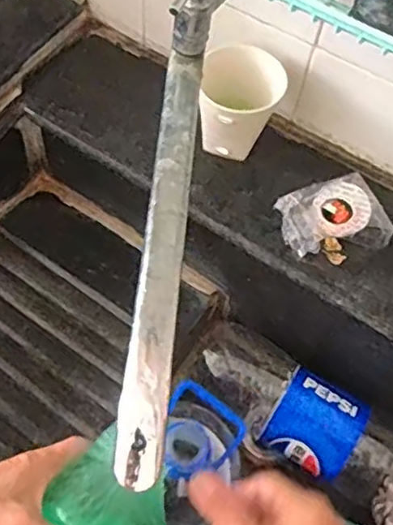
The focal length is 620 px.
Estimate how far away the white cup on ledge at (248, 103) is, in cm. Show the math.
Endpoints: (241, 44), (241, 162)
Real size ≈ 11.6 cm
Size in the image = 162 − 44 = 118 px
Distance = focal length × real size ÷ size in the image = 620 × 11.6 ÷ 118 = 60.9 cm
